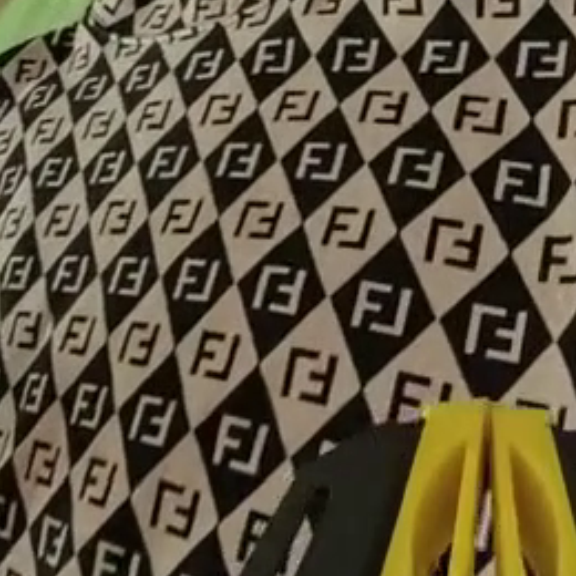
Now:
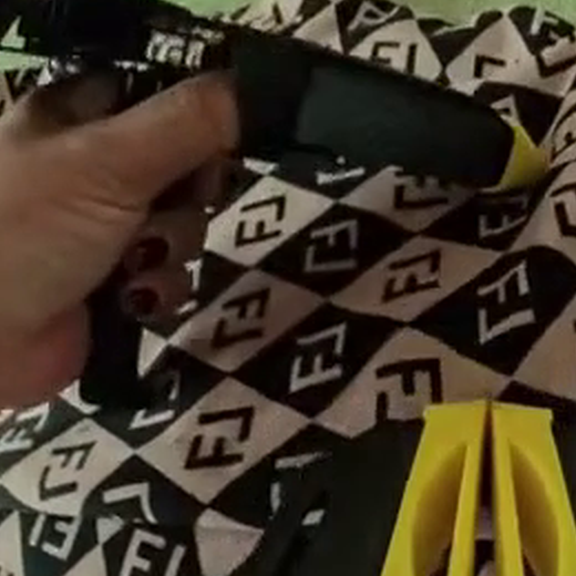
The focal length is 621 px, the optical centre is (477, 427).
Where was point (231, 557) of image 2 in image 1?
[278, 428]
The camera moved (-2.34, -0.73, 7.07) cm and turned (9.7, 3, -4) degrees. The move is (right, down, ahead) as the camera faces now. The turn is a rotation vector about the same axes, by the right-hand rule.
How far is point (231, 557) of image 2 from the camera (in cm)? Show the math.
Same point in image 1: (278, 428)
Lens distortion: too large to triangulate
Estimated depth ≈ 25.0 cm
